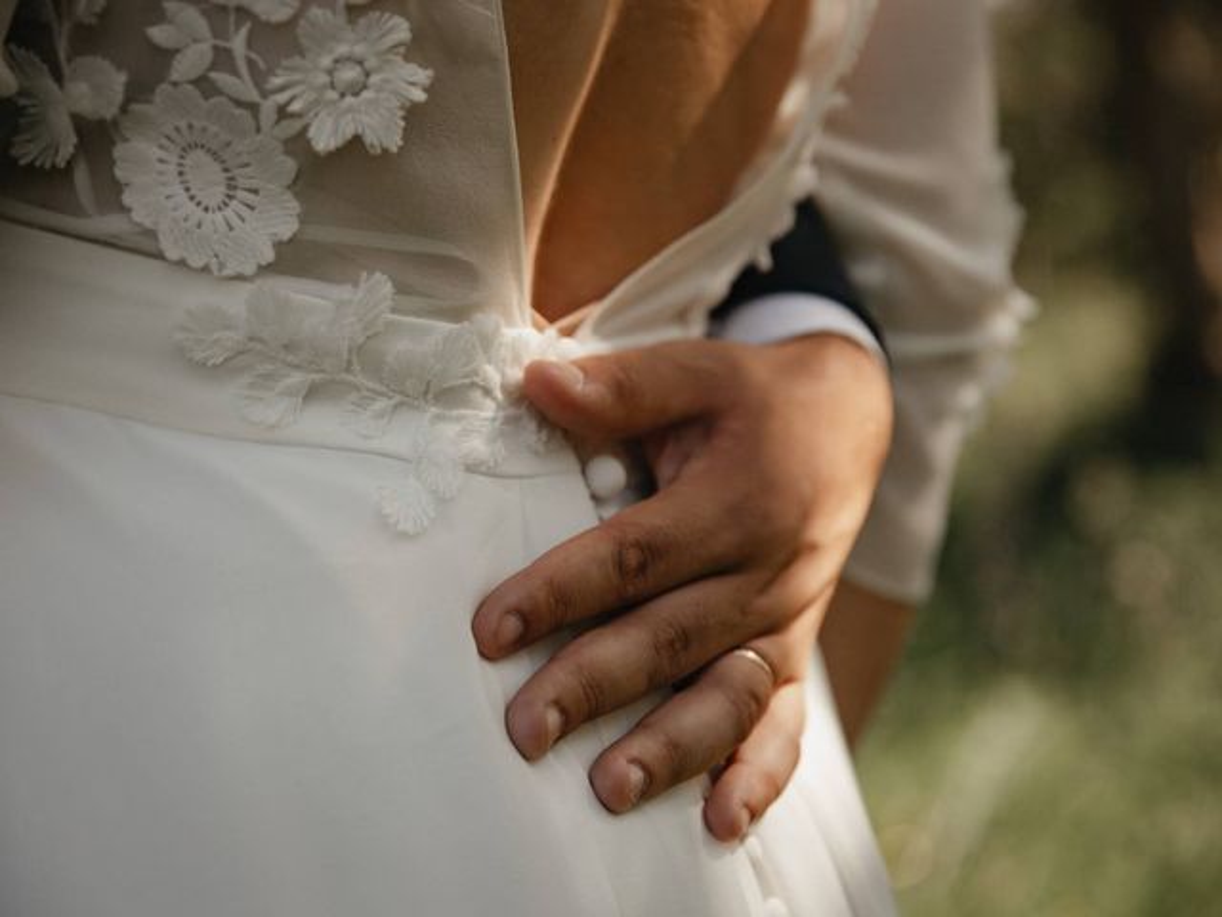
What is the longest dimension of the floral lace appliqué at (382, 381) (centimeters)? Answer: 13.5
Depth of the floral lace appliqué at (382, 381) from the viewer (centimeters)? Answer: 83.0
